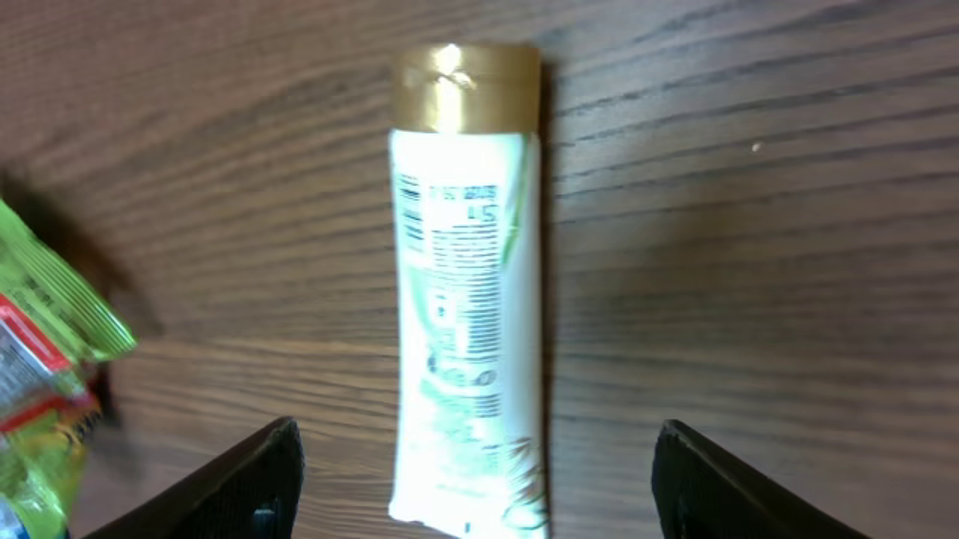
Were the green packet at column 65, row 331 exchanged with an item placed at the very middle of the picture, in which direction, left or right, would the item be carried? -> left
To move the view from the green packet at column 65, row 331 over to the tube, should the camera pan right or left? -> right
